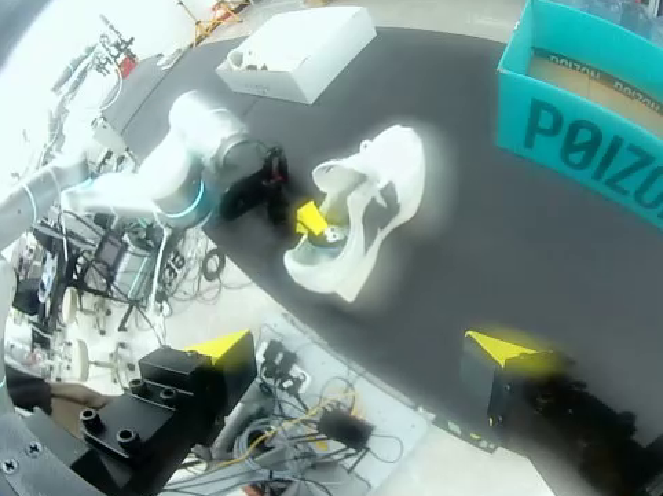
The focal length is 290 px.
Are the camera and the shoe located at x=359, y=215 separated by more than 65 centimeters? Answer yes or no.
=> no
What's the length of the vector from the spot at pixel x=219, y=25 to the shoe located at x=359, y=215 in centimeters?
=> 534.4 centimeters
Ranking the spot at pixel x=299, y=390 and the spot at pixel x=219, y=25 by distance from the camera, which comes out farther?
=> the spot at pixel x=219, y=25
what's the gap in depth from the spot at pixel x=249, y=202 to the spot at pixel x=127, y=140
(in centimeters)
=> 78.1 centimeters
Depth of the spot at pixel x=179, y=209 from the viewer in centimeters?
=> 43.3 centimeters
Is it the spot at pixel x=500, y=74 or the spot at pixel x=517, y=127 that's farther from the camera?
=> the spot at pixel x=517, y=127
